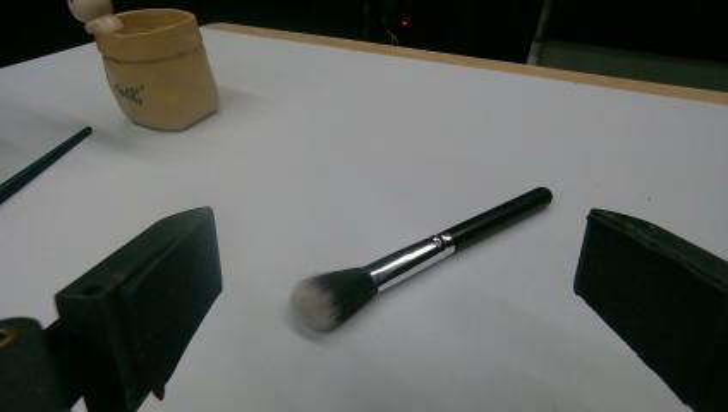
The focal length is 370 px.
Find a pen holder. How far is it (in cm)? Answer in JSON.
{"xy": [160, 79], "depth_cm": 27.7}
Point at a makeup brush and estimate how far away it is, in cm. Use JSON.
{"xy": [330, 296], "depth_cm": 15.2}
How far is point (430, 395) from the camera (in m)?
0.136
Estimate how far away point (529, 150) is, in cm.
26.1
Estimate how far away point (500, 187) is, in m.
0.229
